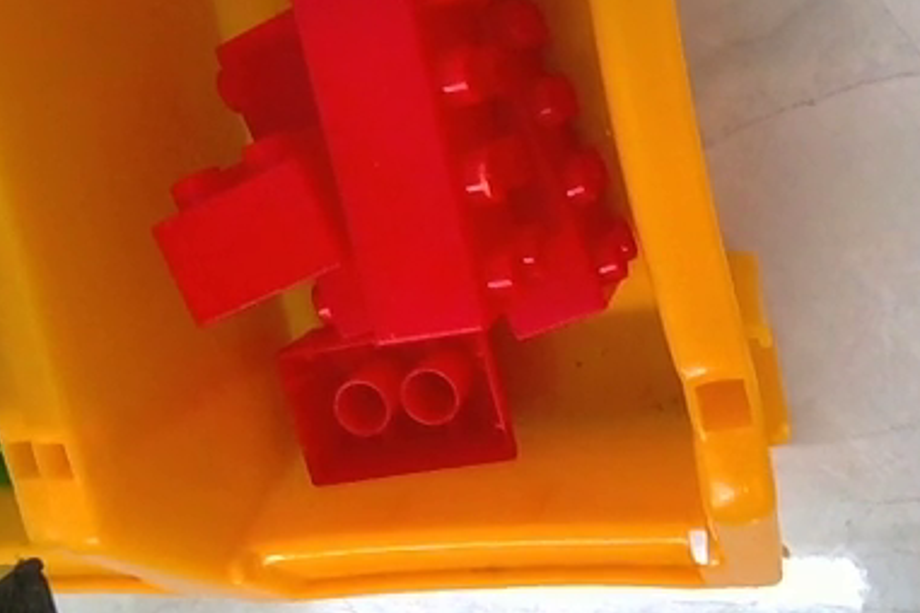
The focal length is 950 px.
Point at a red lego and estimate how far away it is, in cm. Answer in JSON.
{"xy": [382, 409], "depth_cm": 20.8}
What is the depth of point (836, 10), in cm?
18.5
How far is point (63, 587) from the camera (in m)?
0.227
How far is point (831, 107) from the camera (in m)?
0.189
